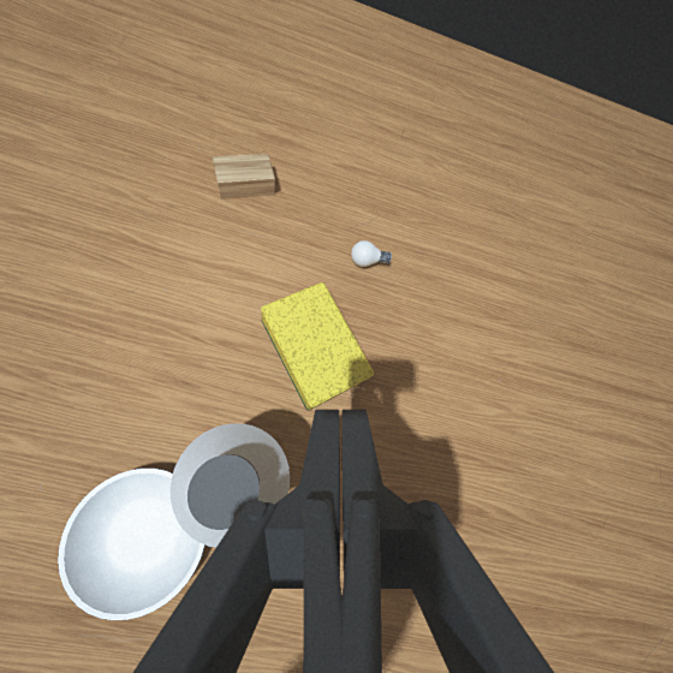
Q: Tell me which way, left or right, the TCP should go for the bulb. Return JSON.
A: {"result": "right"}
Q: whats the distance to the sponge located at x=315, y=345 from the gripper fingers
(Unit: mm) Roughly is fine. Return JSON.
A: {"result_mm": 156}
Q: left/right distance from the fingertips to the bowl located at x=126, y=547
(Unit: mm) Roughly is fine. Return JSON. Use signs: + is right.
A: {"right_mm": -147}
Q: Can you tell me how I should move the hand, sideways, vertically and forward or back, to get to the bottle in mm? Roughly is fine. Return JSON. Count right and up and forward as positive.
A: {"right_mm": -50, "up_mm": -32, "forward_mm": 9}
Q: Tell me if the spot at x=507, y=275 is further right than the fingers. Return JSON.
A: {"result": true}
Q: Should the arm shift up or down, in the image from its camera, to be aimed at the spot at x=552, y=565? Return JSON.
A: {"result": "down"}
